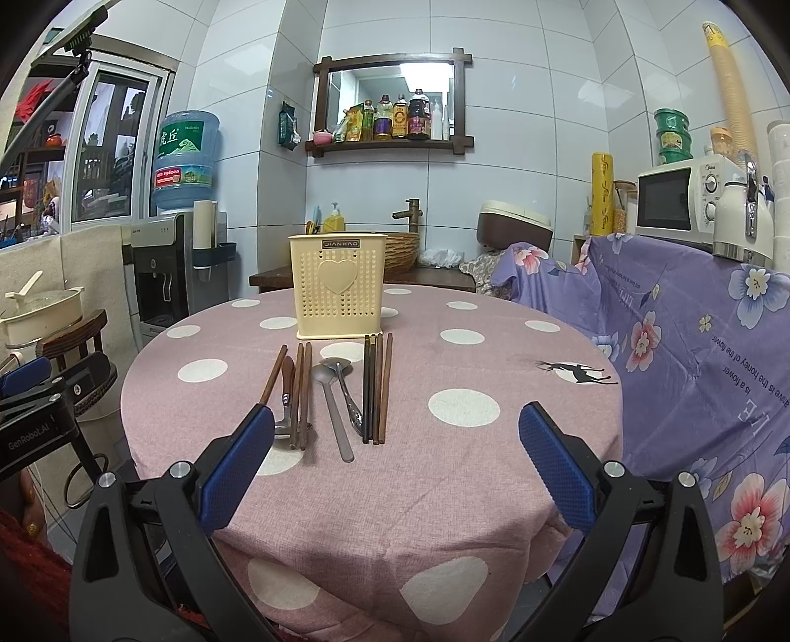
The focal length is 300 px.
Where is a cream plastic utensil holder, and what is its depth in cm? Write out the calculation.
Pixel: (338, 270)
Endpoints: (294, 287), (382, 283)
Size in pixels = sqrt((382 - 294)**2 + (287 - 283)**2) = 88 px
Actual size ~ 12.9 cm
Distance = focal length * actual size / size in pixels = 300 * 12.9 / 88 = 44.0 cm
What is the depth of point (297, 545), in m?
0.13
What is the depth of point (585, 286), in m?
0.82
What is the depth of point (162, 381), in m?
0.29
